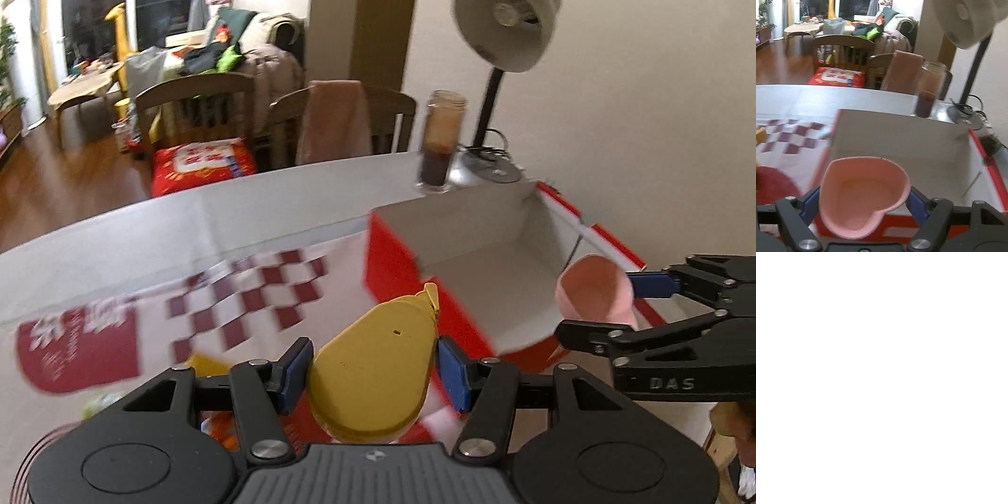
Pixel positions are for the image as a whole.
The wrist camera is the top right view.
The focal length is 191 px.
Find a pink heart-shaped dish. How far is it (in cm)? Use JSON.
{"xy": [864, 196], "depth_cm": 13.9}
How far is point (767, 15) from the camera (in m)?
3.154
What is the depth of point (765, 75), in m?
2.321
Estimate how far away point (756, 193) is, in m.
0.315
